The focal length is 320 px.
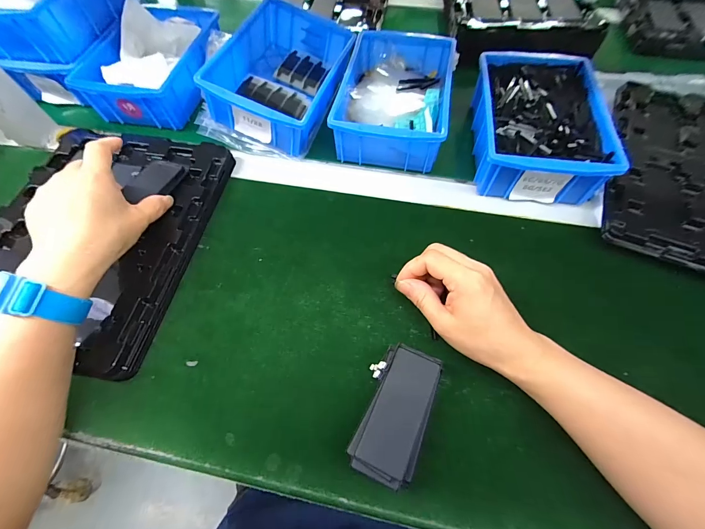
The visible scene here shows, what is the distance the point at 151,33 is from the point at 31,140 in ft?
0.746

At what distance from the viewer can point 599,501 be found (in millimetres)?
239

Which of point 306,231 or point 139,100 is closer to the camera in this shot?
point 306,231

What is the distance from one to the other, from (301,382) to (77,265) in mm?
202

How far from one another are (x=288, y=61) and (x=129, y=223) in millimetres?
338

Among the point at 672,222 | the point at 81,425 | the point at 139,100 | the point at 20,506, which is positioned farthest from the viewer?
the point at 139,100

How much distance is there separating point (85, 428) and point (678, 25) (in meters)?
1.014

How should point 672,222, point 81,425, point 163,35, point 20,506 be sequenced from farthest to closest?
point 163,35, point 672,222, point 81,425, point 20,506

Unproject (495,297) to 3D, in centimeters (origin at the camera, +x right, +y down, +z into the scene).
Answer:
(11.3, 2.6, 25.1)

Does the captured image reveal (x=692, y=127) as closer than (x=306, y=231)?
No

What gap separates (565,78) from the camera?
406mm

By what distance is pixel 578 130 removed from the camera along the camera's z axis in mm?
360

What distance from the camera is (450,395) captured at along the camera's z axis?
11.07 inches

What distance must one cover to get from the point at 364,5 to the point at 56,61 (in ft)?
1.598

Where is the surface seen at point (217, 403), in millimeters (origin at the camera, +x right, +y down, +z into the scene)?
(-118, 122, 279)

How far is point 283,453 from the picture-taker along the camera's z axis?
0.852 feet

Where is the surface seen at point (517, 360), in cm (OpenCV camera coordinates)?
(12.5, 7.3, 24.3)

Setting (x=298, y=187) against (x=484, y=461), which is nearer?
(x=484, y=461)

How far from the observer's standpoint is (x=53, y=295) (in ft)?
0.769

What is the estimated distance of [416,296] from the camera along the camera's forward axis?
28.2 cm

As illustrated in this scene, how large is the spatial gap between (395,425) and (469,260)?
147mm

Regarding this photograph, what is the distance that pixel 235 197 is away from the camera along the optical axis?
39.5 cm

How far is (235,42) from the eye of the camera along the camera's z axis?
39.7 cm
